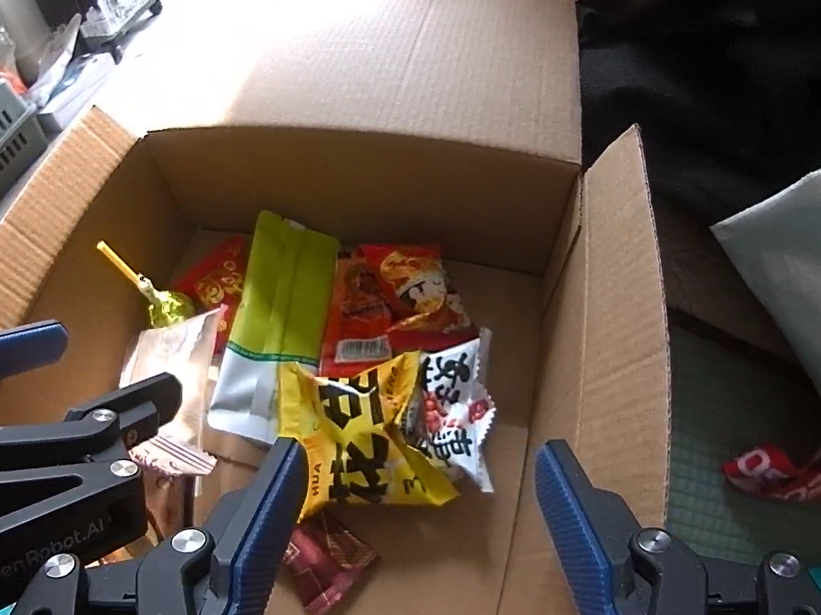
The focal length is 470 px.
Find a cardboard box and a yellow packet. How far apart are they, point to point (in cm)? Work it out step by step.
Cardboard box: at (357, 107), depth: about 20.2 cm
Yellow packet: at (361, 458), depth: about 18.0 cm
Offset in the image plane: about 15.4 cm
Depth offset = 20.2 - 18.0 = 2.2 cm
Total distance = sqrt(offset in the image plane^2 + depth offset^2) = sqrt(15.4^2 + 2.2^2) = 15.6 cm
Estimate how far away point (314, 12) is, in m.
0.239
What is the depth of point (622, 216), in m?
0.144
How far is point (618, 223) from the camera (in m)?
0.146
